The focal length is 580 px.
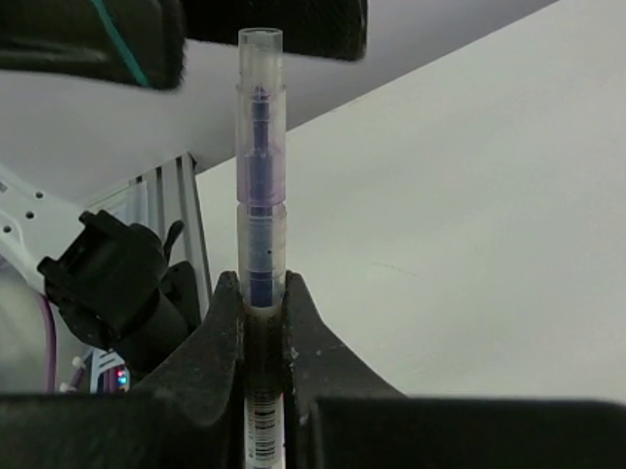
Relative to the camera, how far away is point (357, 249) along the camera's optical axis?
0.527 m

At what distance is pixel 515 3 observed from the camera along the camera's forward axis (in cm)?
73.2

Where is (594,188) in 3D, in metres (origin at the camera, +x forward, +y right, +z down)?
(0.478, 0.226, -0.037)

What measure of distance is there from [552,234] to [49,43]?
0.436 meters

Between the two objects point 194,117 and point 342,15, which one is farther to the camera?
point 194,117

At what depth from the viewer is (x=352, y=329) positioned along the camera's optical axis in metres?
0.470

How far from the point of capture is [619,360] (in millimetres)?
380

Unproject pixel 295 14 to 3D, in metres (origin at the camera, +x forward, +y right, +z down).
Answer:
(0.109, -0.003, -0.042)

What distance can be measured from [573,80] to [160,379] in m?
0.588

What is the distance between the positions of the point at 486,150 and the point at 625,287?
0.623 feet

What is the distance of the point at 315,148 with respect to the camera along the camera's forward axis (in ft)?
2.144

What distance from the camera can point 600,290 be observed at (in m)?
0.416

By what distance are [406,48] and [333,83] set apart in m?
0.102

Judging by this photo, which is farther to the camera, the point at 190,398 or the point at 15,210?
the point at 15,210

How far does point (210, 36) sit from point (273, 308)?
0.061 meters

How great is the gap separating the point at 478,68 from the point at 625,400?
39.9 centimetres

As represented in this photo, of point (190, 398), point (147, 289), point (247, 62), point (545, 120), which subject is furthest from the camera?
point (545, 120)

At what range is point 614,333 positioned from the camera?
0.392m

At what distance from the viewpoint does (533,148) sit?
1.745 feet

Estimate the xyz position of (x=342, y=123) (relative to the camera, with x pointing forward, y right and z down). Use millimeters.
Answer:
(669, 34, -129)

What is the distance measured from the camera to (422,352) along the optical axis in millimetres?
433

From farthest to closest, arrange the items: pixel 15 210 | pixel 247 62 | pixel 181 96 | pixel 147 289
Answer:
1. pixel 181 96
2. pixel 147 289
3. pixel 15 210
4. pixel 247 62
